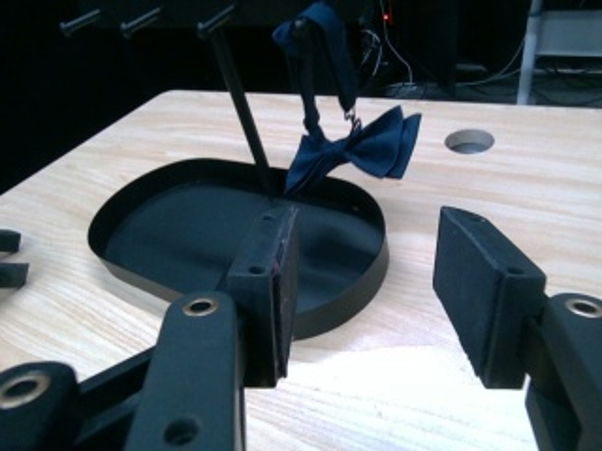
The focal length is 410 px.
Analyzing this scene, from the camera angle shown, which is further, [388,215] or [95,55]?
[95,55]

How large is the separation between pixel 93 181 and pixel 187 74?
41.63 inches

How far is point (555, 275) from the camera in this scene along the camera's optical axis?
26.9 cm

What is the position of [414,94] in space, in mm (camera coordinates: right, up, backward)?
(517, 592, -1812)

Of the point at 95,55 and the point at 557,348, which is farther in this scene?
the point at 95,55

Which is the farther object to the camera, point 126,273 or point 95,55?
point 95,55

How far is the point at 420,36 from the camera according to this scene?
1670 mm

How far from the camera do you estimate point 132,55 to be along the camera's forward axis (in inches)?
49.10

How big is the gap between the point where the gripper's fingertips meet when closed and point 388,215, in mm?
255

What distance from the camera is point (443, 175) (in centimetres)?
38.1

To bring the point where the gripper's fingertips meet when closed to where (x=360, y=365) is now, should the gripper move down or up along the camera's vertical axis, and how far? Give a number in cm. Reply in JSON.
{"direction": "down", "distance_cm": 8.3}

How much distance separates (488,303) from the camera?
0.244 ft

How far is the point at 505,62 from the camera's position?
5.712ft

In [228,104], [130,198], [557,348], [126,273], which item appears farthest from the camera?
[228,104]

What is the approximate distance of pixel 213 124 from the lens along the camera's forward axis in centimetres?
58.8

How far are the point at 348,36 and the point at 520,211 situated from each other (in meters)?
1.611

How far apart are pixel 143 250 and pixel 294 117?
0.865 ft

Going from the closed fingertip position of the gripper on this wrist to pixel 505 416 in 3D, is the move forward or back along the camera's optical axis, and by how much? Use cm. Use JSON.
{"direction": "forward", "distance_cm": 10.2}

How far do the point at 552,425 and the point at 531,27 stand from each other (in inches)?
64.37

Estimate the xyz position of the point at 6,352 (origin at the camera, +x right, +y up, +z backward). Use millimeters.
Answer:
(-233, -101, -344)

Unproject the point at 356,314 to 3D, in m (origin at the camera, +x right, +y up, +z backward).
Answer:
(0.040, -0.063, -0.286)

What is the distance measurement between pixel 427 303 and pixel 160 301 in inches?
8.38

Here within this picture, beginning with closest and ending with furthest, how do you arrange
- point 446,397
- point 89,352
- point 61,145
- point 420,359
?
point 446,397, point 420,359, point 89,352, point 61,145

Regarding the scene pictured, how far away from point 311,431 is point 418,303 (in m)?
0.110

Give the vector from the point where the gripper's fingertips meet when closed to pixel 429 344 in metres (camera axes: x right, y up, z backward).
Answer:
(0.065, -0.070, -0.145)

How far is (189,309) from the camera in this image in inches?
2.84

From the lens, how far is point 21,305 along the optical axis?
385mm
